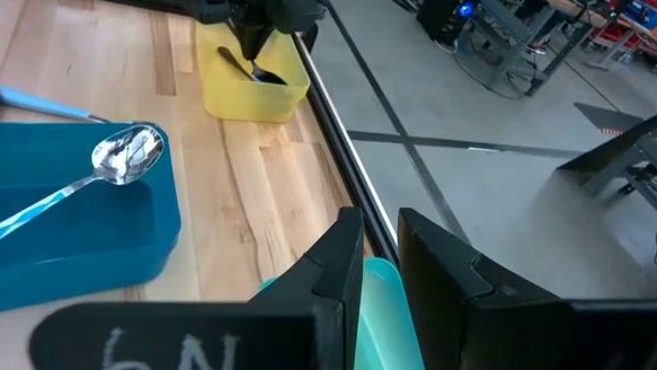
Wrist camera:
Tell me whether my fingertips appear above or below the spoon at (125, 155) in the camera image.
Below.

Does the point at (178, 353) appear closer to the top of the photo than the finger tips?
No.

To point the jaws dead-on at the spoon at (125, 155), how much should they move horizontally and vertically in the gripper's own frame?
Left by 19.9 cm and down by 4.2 cm.

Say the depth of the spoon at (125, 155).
Approx. 30.2 cm.

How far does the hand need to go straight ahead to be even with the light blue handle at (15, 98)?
Approx. 25.7 cm.

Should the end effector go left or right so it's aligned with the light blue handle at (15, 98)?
Left.

